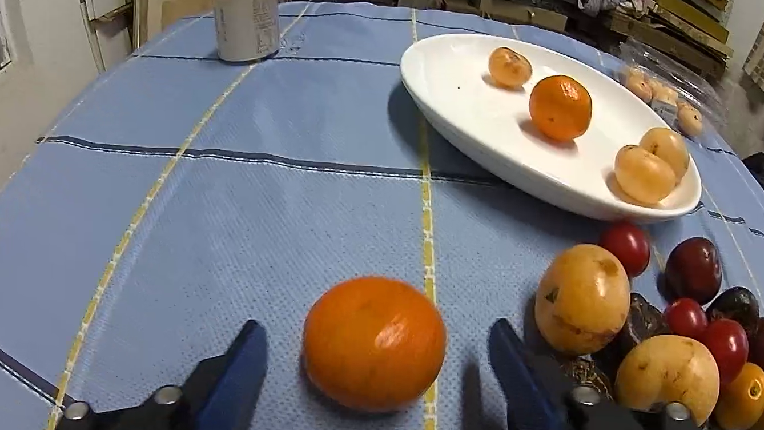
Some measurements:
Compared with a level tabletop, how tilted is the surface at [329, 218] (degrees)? 0
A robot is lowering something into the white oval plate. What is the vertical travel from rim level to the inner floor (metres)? 0.033
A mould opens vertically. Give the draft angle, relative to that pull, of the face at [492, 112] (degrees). 89
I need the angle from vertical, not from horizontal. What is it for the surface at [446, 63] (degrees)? 53
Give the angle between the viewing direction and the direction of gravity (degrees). 43
